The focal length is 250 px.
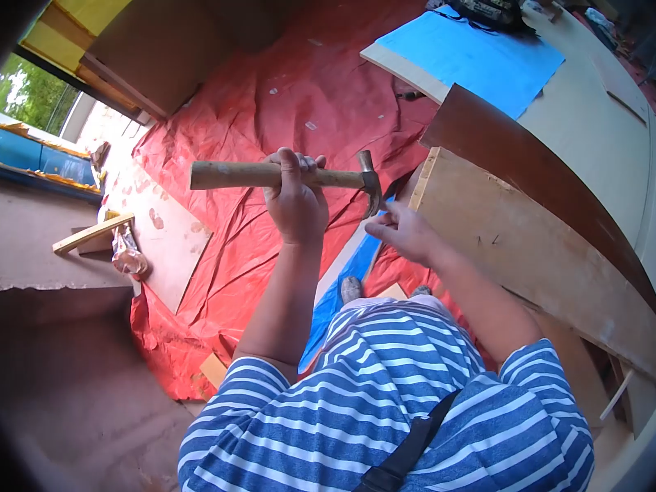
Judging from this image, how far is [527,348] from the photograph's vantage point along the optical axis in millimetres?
250

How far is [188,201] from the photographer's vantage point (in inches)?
64.19

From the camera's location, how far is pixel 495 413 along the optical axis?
6.12 inches

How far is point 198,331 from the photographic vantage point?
1.482m

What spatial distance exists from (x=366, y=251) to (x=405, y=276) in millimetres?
261

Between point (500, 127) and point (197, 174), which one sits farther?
point (500, 127)

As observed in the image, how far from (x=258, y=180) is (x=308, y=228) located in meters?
0.086

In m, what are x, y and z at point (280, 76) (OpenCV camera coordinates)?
(-0.382, -1.286, 1.577)

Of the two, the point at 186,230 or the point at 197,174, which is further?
the point at 186,230

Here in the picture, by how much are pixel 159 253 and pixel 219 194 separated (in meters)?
0.710

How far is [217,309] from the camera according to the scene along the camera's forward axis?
5.022 feet

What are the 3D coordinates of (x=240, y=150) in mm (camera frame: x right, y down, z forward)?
(-591, -638, 1533)

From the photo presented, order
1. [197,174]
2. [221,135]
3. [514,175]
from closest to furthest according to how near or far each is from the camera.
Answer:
[197,174]
[514,175]
[221,135]

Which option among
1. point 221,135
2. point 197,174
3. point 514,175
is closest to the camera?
point 197,174

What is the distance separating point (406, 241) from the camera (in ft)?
1.170

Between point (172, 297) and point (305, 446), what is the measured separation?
1865 millimetres

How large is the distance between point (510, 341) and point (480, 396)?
18.7cm

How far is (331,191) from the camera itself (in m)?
1.471

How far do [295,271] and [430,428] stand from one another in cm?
25.4

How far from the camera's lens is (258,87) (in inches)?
62.05

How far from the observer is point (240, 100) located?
5.300 feet

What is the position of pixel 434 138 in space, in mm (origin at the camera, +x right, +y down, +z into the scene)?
(258, -266, 537)
